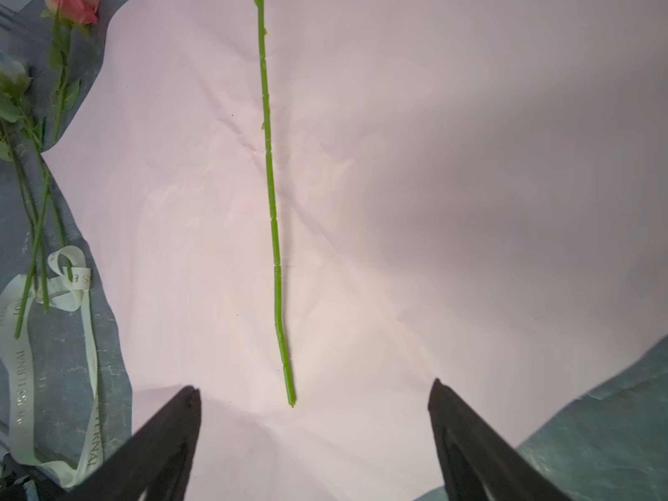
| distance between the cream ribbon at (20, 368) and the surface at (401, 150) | 23.6 in |
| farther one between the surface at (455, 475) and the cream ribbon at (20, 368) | the cream ribbon at (20, 368) |
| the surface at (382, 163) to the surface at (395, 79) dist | 2.2 in |
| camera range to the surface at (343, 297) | 8.2 in |
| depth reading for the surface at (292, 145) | 9.0 in |
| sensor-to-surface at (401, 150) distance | 7.7 in |
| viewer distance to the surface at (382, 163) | 7.9 in |
